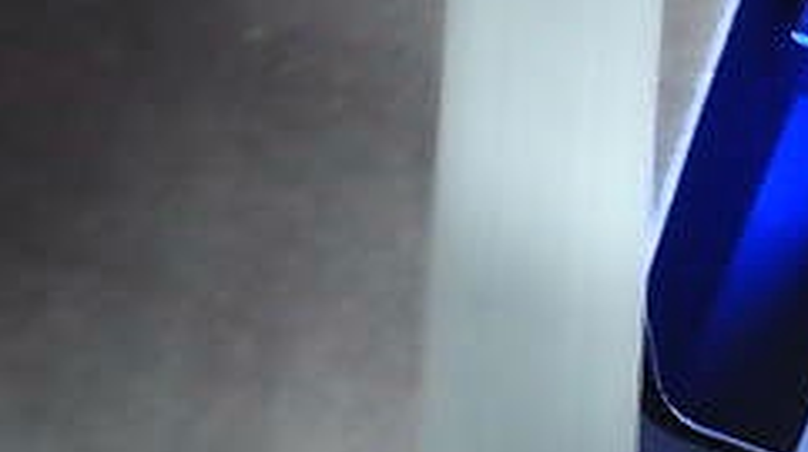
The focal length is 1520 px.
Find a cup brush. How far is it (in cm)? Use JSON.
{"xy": [528, 319], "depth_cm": 11.3}
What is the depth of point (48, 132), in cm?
24.1
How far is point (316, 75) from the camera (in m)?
0.239
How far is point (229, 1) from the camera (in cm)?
23.6
